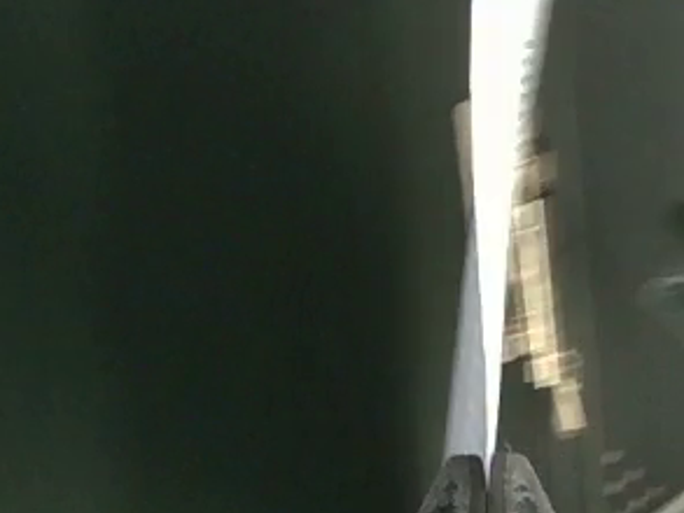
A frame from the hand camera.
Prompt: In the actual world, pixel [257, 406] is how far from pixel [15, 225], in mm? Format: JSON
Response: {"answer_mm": 89}

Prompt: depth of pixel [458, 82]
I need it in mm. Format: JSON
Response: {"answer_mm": 361}

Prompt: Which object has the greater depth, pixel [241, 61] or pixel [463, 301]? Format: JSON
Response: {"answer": "pixel [463, 301]"}

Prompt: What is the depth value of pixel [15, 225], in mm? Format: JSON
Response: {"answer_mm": 264}

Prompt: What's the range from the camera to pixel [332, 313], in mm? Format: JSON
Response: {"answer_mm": 328}

